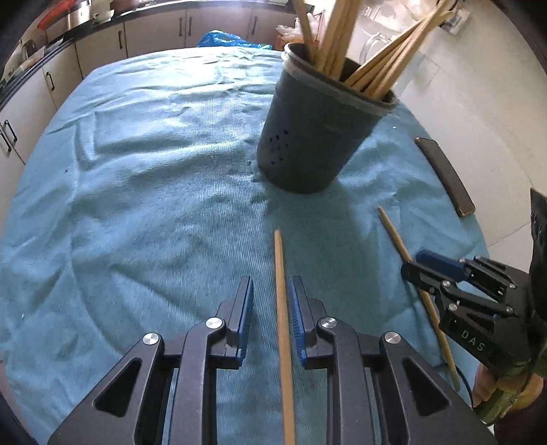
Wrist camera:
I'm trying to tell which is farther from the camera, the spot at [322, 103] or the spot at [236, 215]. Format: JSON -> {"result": "spot at [236, 215]"}
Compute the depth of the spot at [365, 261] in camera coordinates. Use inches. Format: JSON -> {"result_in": 6.3}
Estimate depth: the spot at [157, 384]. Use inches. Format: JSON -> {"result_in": 1.9}
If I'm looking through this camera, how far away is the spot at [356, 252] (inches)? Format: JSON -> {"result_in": 6.4}
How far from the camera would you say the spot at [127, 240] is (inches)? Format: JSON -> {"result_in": 4.9}
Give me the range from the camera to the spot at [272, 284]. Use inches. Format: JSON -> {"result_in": 5.4}
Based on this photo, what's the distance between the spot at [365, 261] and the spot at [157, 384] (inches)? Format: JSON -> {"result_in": 6.4}
